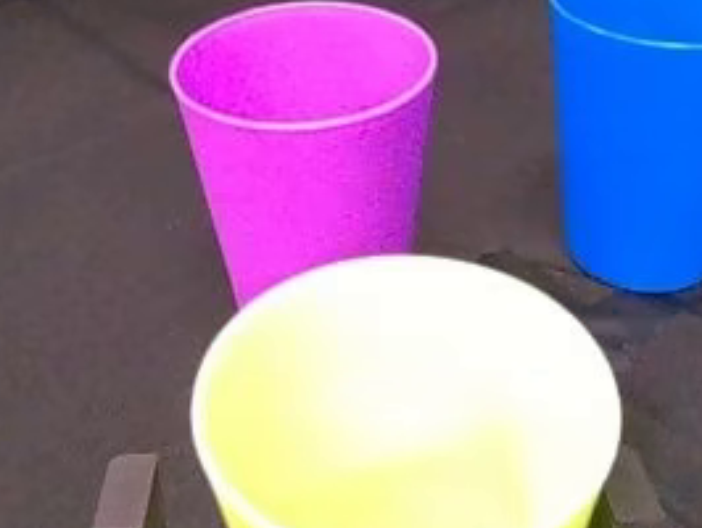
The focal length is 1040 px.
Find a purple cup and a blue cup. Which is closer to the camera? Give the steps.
Purple cup: at (304, 93), depth ≈ 28.4 cm
Blue cup: at (692, 130), depth ≈ 25.5 cm
Comparison: 25.5 < 28.4
Closer: blue cup
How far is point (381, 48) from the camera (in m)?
0.270
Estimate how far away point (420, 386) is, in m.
0.182
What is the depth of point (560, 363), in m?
0.168
